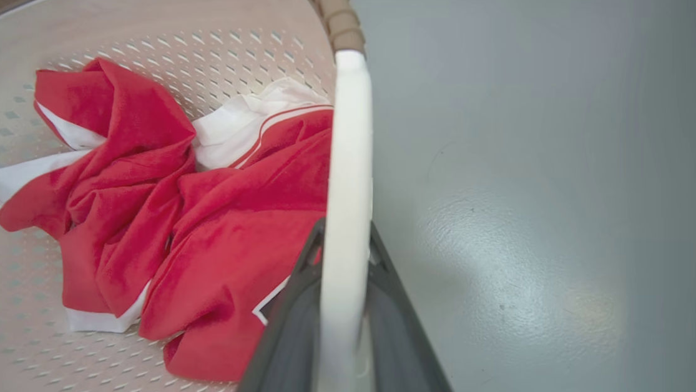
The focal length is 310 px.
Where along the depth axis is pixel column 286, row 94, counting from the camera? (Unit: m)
Approximately 0.194 meters.
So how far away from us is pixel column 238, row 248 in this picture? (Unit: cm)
About 17.7 centimeters.
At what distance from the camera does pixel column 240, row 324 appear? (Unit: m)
Around 0.161 meters.
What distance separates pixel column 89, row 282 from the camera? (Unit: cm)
It's roughly 19.7 centimeters from the lens.
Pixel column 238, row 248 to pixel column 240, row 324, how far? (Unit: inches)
Looks like 1.7 inches.
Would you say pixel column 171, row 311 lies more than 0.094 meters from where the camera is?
Yes
